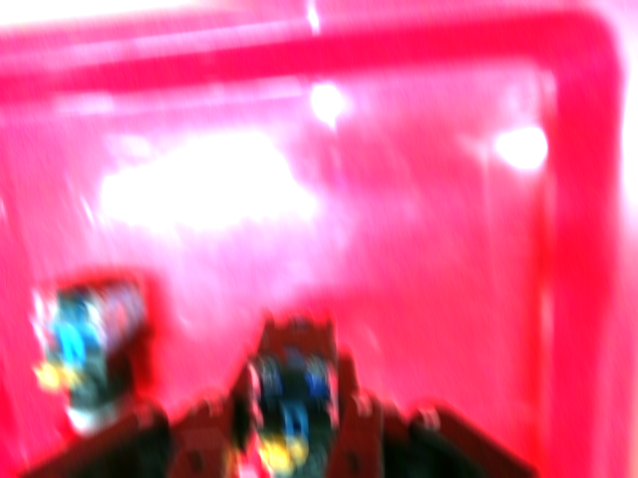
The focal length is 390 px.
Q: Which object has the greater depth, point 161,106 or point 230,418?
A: Point 161,106.
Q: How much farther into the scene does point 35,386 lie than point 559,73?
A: 0.057 metres.
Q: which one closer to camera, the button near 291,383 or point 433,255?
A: The button near 291,383.
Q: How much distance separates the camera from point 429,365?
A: 0.193 metres.
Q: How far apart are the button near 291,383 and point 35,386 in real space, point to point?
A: 0.178 metres.
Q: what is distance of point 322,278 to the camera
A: 0.189 metres.
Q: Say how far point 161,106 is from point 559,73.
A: 0.173 metres.
